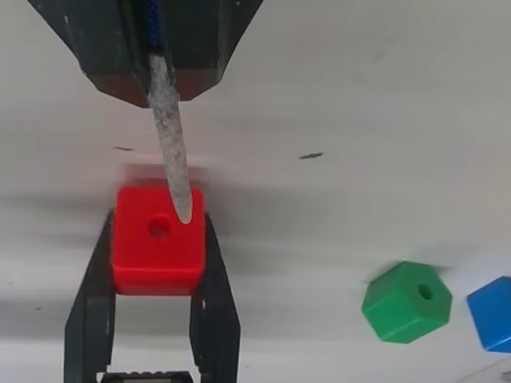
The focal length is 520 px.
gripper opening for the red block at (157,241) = 3.0 cm.
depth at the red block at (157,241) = 16.2 cm.
